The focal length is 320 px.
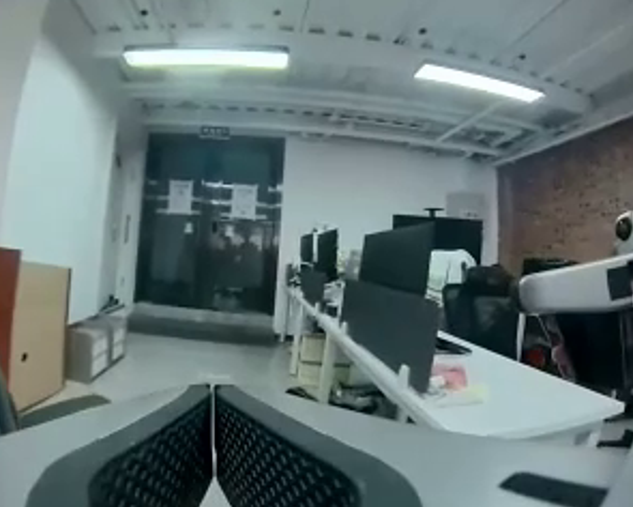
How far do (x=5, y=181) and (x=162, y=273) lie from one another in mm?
2810

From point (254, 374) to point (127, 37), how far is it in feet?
10.687

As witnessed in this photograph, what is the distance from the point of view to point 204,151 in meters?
4.078

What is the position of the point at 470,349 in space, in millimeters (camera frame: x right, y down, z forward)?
(684, 413, 1436)

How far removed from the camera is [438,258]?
266.1 centimetres

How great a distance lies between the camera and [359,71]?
3065 millimetres

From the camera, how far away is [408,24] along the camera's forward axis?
91.42 inches

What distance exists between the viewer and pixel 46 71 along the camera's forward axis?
4.735ft

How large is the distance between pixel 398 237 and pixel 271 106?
308.4cm

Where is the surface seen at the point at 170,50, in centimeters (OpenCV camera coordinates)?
(-92.8, -141.4, 182.2)

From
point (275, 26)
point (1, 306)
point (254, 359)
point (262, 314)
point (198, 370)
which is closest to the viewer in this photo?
point (1, 306)

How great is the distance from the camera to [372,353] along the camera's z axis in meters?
1.231

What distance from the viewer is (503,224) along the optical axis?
4.692 m

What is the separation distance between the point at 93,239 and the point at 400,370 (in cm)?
272.4

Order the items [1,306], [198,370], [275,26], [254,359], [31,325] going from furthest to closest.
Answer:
[254,359]
[198,370]
[275,26]
[31,325]
[1,306]

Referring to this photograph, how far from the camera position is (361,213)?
4465 millimetres

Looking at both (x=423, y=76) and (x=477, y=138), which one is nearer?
(x=423, y=76)

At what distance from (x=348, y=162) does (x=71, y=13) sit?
3.641 m

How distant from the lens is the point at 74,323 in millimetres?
2173

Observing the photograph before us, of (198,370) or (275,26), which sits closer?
(275,26)

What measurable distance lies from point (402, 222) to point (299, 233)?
1314 mm

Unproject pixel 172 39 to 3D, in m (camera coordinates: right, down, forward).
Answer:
(-1.087, -1.784, 2.160)

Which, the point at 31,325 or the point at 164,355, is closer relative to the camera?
the point at 31,325
